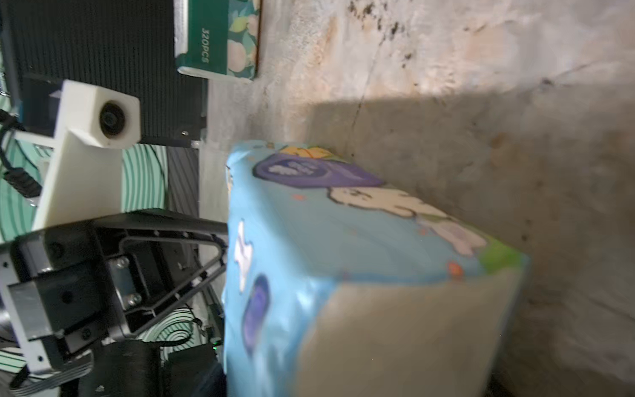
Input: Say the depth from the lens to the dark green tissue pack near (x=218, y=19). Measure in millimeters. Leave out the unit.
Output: 242
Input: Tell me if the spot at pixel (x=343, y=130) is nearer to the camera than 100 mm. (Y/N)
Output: N.
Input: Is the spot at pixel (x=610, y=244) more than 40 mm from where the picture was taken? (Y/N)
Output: Y.
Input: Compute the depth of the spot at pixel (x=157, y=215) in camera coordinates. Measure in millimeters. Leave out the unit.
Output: 173
